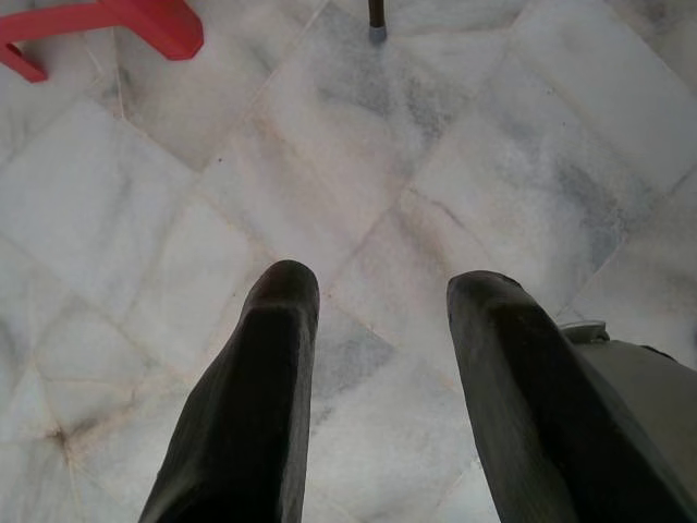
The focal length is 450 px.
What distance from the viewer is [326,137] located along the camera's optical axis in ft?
2.154

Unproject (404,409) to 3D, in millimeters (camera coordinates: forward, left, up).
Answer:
(632, -76, -210)

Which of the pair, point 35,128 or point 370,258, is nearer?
point 370,258

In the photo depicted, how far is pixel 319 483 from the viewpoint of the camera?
654mm

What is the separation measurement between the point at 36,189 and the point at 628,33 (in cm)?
95.0

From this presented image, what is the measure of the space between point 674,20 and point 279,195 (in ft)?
1.935

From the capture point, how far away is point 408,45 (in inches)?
25.05

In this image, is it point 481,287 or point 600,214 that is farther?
point 600,214

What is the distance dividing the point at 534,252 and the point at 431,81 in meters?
0.283

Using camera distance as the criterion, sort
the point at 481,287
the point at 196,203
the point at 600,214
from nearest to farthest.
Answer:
the point at 481,287
the point at 600,214
the point at 196,203

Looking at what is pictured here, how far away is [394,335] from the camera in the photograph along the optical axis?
63.5 cm

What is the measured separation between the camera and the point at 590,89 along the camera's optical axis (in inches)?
23.49

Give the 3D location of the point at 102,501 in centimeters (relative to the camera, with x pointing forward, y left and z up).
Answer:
(71.6, 40.8, -39.1)

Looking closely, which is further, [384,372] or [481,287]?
[384,372]

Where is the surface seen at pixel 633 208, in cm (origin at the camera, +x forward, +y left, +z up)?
(58.5, -37.7, 7.2)

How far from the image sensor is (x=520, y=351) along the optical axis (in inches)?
2.57

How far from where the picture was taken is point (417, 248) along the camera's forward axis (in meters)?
0.632

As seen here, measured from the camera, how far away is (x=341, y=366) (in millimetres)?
648

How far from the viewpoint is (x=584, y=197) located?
1.955 feet

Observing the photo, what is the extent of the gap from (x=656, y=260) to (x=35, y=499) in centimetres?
103.4

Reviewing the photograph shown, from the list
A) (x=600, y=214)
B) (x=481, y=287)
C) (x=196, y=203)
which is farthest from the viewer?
(x=196, y=203)

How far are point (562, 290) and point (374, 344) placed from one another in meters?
0.271

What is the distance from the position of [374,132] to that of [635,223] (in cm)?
37.8
